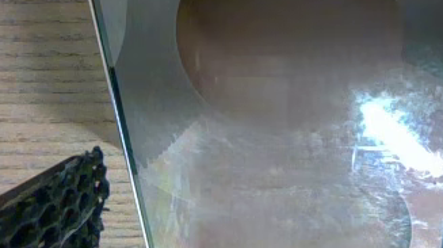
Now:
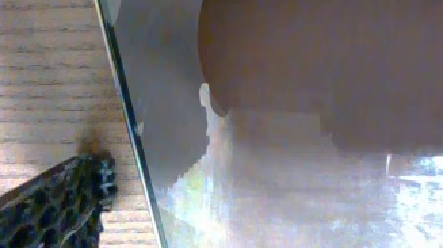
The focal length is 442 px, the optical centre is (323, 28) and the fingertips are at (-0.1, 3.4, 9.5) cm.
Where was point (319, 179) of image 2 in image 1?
[279, 149]
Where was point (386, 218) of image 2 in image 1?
[336, 183]
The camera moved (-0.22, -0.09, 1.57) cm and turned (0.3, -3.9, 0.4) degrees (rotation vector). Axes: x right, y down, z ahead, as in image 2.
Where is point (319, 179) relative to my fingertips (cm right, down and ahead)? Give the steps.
In image 1: (279, 149)
Lens distortion: small
With the camera's turn undone = (279, 149) rotated by (-0.3, 3.9, -0.4) degrees = (310, 151)
Shift in y = 151 - 179 = -28 px
Pixels from centre = 151 - 28 = 123 px
Depth = (focal length * move down - pixels from centre * move ahead) / shift = (442 * (-0.09) - 123 * 1.57) / (-28) = (-39.78 - 193.11) / (-28) = -232.89 / (-28) = 8.3 cm
Right of the camera = (x - centre x) * depth / focal length = (319 - 323) * 8.3 / 442 = -0.1 cm
Down from the camera = (y - centre y) * depth / focal length = (179 - 28) * 8.3 / 442 = 2.8 cm
From the fingertips = (right, down, depth) - fingertips = (-0.1, 2.8, 8.3) - (-0.1, 3.4, 9.5) = (0.0, -0.6, -1.2) cm
Between the fingers? yes
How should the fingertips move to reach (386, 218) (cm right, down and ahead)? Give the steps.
In image 1: (336, 183)
Lens distortion: small
With the camera's turn undone = (336, 183) rotated by (-0.3, 3.9, -0.4) degrees = (367, 186)
Shift in y = 186 - 218 = -32 px
Pixels from centre = 186 - 28 = 158 px
Depth = (focal length * move down - pixels from centre * move ahead) / shift = (442 * (-0.09) - 158 * 1.57) / (-32) = (-39.78 - 248.06) / (-32) = -287.84 / (-32) = 9.0 cm
Right of the camera = (x - centre x) * depth / focal length = (386 - 323) * 9.0 / 442 = 1.3 cm
Down from the camera = (y - centre y) * depth / focal length = (218 - 28) * 9.0 / 442 = 3.9 cm
From the fingertips = (right, down, depth) - fingertips = (1.3, 3.9, 9.0) - (-0.1, 3.4, 9.5) = (1.4, 0.5, -0.5) cm
Between the fingers? yes
